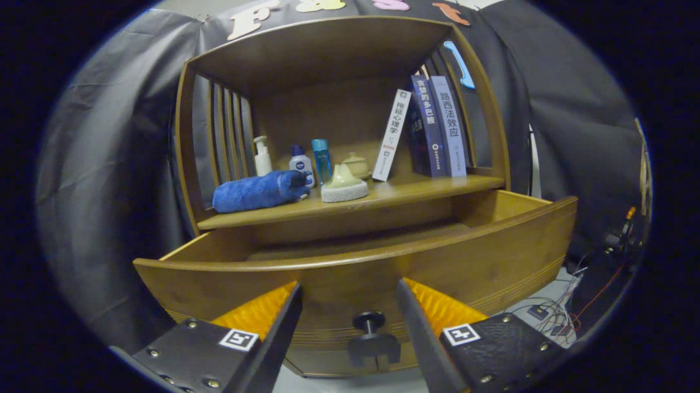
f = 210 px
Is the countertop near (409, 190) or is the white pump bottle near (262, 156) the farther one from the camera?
The white pump bottle
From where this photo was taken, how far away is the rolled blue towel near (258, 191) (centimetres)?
33.4 cm
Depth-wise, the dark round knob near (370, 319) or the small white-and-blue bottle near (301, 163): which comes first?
The dark round knob
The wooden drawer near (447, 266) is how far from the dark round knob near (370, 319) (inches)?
2.9 in
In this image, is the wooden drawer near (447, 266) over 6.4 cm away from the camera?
Yes
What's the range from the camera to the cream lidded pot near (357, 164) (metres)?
0.516 m
